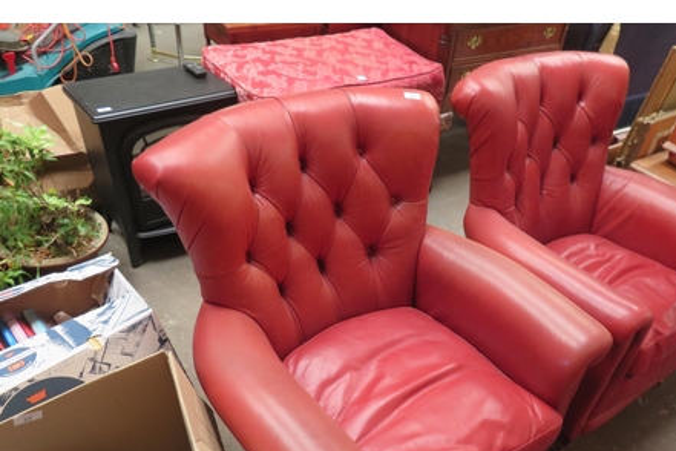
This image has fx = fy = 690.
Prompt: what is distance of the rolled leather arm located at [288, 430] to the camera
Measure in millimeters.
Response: 1128 millimeters

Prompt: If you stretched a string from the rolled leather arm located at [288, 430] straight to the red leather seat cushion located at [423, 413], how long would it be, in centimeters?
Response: 31.9 centimeters

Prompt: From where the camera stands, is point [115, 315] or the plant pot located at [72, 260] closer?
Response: point [115, 315]

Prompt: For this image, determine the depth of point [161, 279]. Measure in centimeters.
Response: 213.3 centimeters

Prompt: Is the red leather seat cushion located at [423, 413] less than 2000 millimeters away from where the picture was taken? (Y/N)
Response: Y

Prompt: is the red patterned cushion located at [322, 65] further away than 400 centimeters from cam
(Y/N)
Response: N

